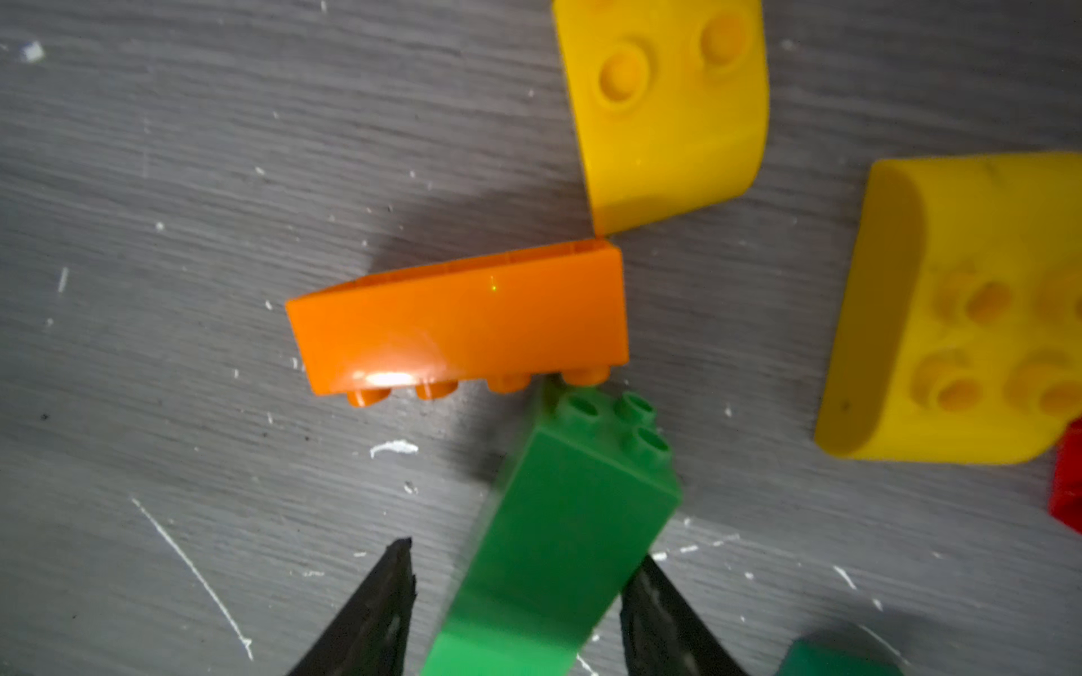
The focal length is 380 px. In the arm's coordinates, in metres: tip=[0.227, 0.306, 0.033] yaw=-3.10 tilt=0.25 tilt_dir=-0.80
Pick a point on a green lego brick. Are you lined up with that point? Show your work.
Green lego brick: at (584, 503)
Going straight down, the gripper lands at: (523, 557)
Error right in the picture ~ 0.014 m
Error up in the picture ~ 0.025 m
Picture right, in the arm's axes = (cos(yaw), sin(yaw)) = (cos(-3.10), sin(-3.10)) = (-0.999, -0.042)
Picture up, in the arm's axes = (-sin(yaw), cos(yaw)) = (0.042, -0.999)
Move = error right * picture right + error up * picture up = 0.014 * (-0.999, -0.042) + 0.025 * (0.042, -0.999) = (-0.013, -0.026) m
Target = tip + move = (0.227, 0.306) + (-0.013, -0.026) = (0.214, 0.280) m
Length of the move = sqrt((-0.013)**2 + (-0.026)**2) = 0.029 m
Lined up (within 0.02 m)? 0.029 >= 0.02, so no
